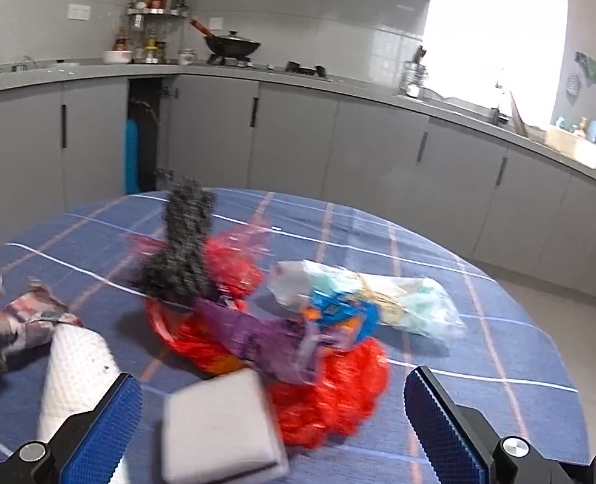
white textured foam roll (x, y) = (74,380)
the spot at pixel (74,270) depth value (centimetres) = 30.3
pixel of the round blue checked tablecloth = (512,397)
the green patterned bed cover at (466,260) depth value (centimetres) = not in the image
